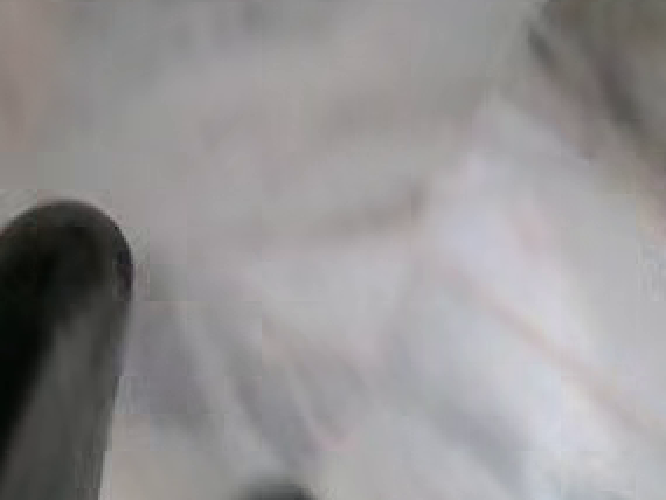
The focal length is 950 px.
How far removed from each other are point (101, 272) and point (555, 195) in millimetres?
606

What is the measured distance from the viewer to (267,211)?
677mm

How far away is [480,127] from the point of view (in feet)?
2.220

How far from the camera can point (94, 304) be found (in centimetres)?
8.4

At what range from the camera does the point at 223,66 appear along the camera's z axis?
693 mm

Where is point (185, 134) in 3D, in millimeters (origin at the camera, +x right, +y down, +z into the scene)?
(-108, -85, 688)

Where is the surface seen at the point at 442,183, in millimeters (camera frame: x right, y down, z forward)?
(76, -47, 673)

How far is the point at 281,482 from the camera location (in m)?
0.651

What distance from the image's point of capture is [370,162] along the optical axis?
67.7 cm

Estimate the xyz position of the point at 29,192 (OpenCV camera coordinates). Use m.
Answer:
(-0.229, -0.043, 0.701)

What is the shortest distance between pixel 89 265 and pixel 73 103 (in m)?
0.652

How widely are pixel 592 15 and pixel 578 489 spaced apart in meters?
0.328

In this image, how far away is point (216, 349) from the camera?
26.20 inches

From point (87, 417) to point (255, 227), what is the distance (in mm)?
597

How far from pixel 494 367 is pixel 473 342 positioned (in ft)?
0.073

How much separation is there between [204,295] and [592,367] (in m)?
0.270

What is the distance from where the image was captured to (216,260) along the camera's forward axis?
0.674 meters

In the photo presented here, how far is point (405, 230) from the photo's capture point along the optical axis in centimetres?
67.0
